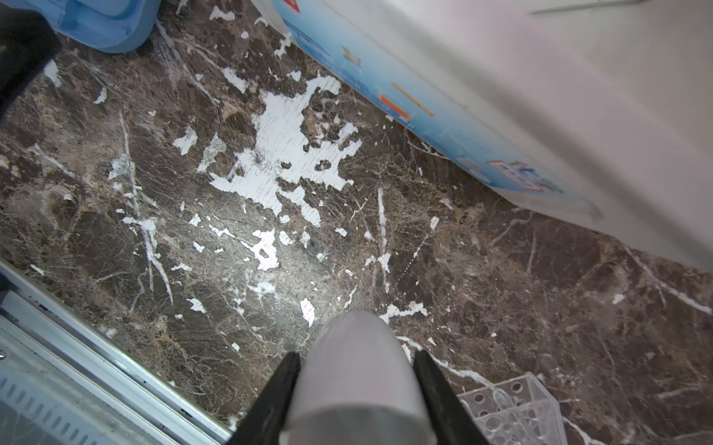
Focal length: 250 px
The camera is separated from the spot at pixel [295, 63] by 21.1 centimeters.
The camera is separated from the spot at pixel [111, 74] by 21.5 centimeters.
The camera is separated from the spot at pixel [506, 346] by 24.6 centimeters.
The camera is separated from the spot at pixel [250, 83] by 21.4 centimeters.
